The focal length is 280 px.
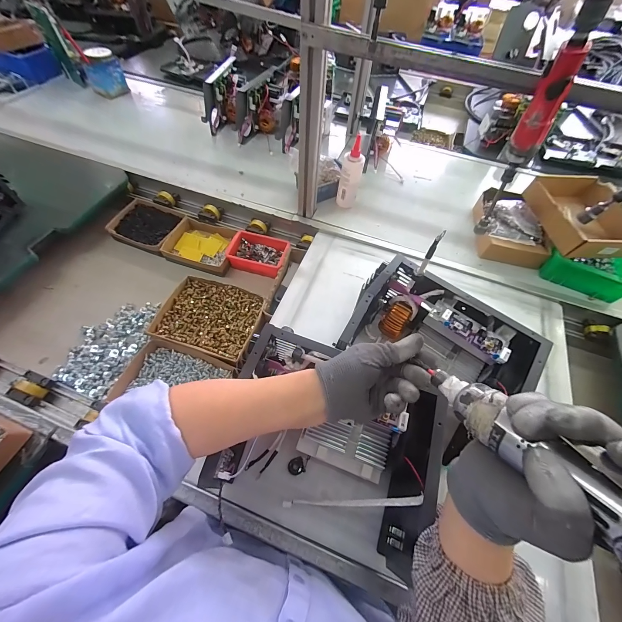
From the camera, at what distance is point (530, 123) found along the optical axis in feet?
1.345

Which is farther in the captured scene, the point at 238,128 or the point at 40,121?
the point at 40,121

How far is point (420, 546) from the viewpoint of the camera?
28.6cm

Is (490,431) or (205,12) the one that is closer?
(490,431)

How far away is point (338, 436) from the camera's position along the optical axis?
0.436 m

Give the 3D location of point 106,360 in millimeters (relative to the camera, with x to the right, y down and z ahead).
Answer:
(-424, 102, 591)

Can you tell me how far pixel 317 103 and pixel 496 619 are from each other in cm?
72.1

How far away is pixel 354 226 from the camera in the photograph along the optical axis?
75.1 centimetres

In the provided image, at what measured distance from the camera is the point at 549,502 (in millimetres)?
166

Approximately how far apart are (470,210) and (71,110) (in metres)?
1.443

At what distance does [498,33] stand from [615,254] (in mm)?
1335

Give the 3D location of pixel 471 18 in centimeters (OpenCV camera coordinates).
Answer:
(74.6, -136.3, 132.6)

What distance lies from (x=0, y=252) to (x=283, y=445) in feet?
2.430

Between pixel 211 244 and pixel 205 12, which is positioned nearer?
pixel 211 244

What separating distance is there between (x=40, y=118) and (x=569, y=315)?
1.765 meters

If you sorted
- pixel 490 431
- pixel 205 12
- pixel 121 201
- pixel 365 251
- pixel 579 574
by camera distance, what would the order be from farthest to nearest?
pixel 205 12 → pixel 121 201 → pixel 365 251 → pixel 579 574 → pixel 490 431

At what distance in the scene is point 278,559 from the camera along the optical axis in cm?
38.7

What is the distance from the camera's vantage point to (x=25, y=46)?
1.076m

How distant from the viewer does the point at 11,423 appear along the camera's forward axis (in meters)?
0.440

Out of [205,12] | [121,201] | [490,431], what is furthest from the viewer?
[205,12]

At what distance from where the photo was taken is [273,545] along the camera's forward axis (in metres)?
0.396

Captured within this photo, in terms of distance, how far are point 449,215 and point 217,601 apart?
87.8 centimetres

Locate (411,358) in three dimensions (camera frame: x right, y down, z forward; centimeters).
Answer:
(11.1, 5.3, 31.4)
